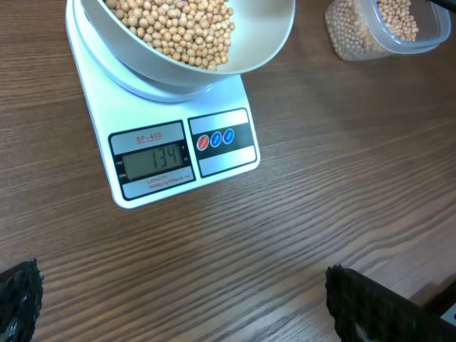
To bring the fingertips to the white bowl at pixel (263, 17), the gripper must move 61 millimetres to the right, 75 millimetres up and 219 millimetres forward.
For the fingertips to be even with the scale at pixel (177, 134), the arm must advance 186 millimetres.
The TCP must translate sideways to align with the scale, by 13 millimetres to the left.
